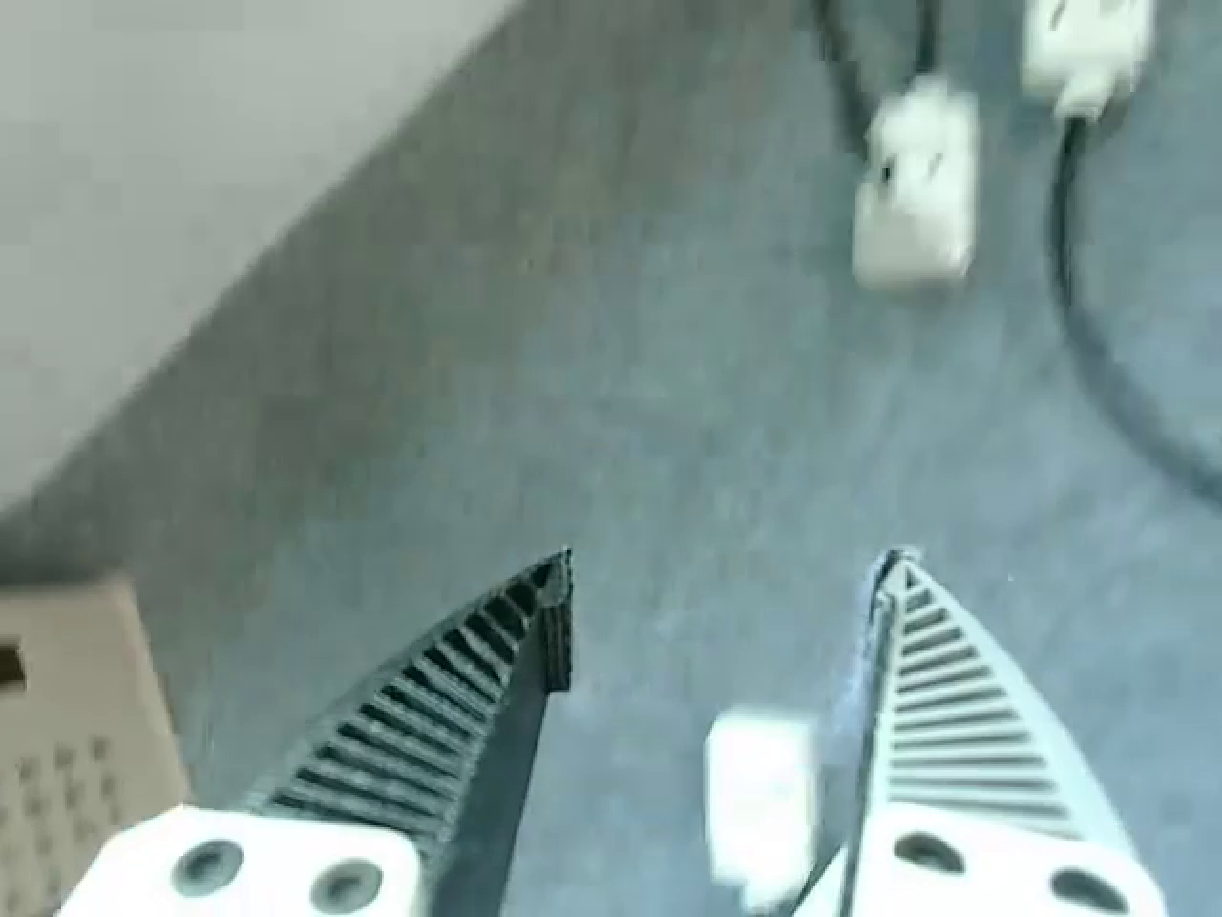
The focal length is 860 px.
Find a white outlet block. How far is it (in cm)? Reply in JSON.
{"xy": [913, 234], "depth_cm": 23.2}
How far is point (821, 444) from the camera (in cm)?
26.8
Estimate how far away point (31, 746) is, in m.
0.36
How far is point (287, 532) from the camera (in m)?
0.36
